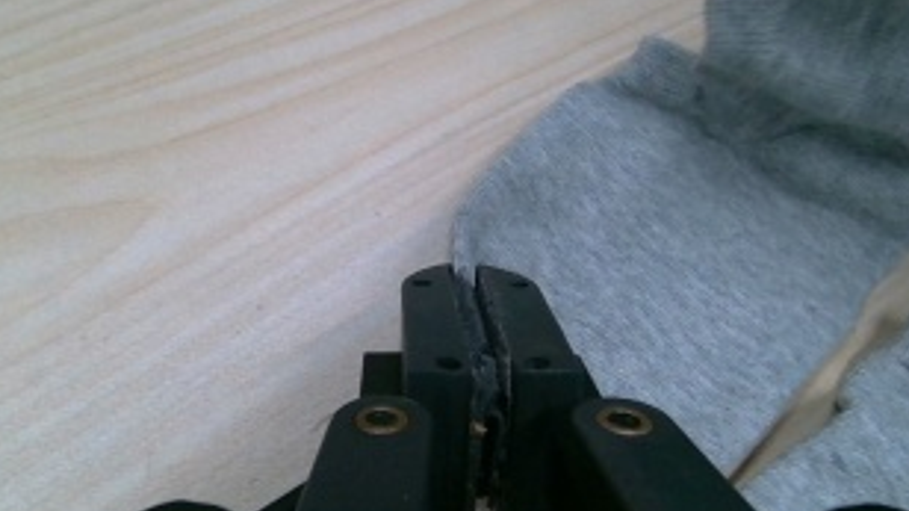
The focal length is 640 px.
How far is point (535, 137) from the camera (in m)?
0.143
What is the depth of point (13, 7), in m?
0.156
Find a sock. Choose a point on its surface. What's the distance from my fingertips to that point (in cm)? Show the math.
Where the fingertips would meet: at (465, 332), depth ≈ 11.4 cm
Sock: at (706, 202), depth ≈ 13.6 cm
Forward = object depth − fingertip depth = 13.6 − 11.4 = 2.2 cm
Right of the fingertips ≈ 5.4 cm
Down from the fingertips ≈ -2.6 cm
Total distance = √(forward² + right² + down²) = √(2.2² + 5.4² + (-2.6)²) = 6.4 cm
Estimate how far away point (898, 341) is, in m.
0.121
